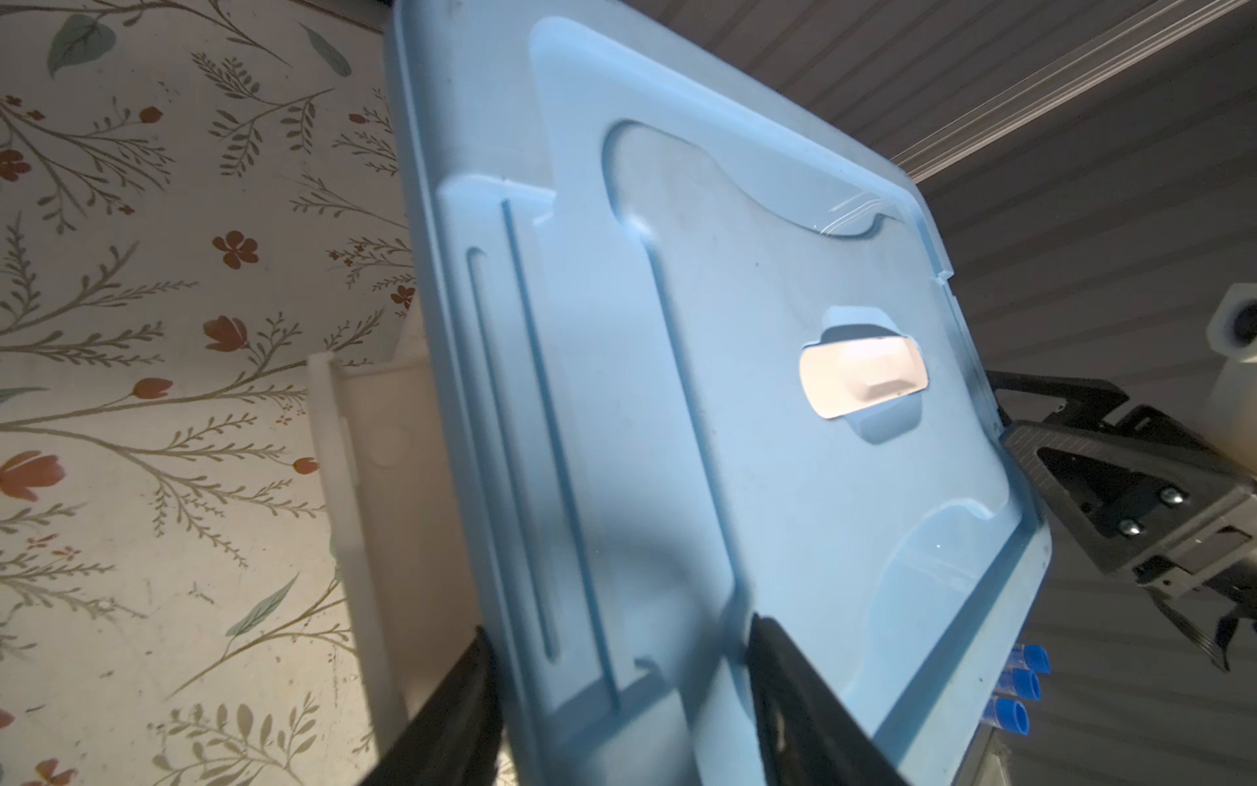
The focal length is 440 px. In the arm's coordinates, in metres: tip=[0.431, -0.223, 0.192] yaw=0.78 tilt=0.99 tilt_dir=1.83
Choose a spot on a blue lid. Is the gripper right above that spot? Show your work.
Blue lid: at (660, 233)
Spot straight below the gripper: (625, 648)
Offset right in the picture ~ 0.005 m
Offset up in the picture ~ 0.096 m
Picture right, in the arm's axes = (cos(yaw), sin(yaw)) = (cos(0.78), sin(0.78)) = (0.711, 0.703)
Picture up, in the arm's axes = (-sin(yaw), cos(yaw)) = (-0.703, 0.711)
Move = offset right * picture right + offset up * picture up = 0.005 * (0.711, 0.703) + 0.096 * (-0.703, 0.711) = (-0.064, 0.072) m
Target = tip + move = (0.431, -0.223) + (-0.064, 0.072) = (0.367, -0.151) m
Distance to move = sqrt((-0.064)**2 + 0.072**2) = 0.096 m
Lined up (within 0.02 m)? 0.096 >= 0.02, so no
